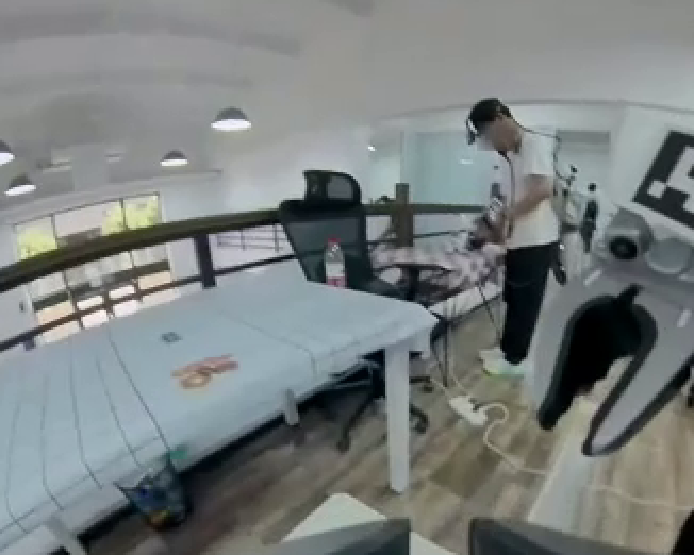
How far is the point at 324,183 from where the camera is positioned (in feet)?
4.936

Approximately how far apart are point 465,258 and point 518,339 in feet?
2.040

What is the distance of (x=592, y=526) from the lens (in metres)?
0.658

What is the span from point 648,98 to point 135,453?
139.07 inches

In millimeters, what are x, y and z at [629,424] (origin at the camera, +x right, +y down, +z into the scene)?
(139, 67, 108)

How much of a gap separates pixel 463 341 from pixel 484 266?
0.834m

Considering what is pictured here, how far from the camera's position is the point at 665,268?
0.122 metres

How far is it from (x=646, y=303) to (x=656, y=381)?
50 millimetres

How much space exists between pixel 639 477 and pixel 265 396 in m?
1.465

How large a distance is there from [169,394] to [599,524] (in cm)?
132.8

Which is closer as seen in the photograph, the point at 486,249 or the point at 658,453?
the point at 658,453

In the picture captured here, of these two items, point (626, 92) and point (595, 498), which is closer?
point (595, 498)

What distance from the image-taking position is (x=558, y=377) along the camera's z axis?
0.155m

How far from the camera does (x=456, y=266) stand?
1435 millimetres

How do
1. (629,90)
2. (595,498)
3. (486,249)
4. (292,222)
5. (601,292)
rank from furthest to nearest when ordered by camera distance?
1. (629,90)
2. (486,249)
3. (292,222)
4. (595,498)
5. (601,292)

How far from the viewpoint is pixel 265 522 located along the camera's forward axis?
962mm

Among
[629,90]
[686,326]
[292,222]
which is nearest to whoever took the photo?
[686,326]

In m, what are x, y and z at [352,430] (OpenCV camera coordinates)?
(0.002, 0.718, 1.415)

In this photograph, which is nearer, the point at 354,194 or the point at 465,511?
the point at 465,511

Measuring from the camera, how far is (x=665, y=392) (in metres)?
0.102

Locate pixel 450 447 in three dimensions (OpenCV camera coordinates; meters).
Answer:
(0.430, 0.736, 1.206)

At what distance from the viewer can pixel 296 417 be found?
1.523 m

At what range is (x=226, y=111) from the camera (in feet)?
13.653
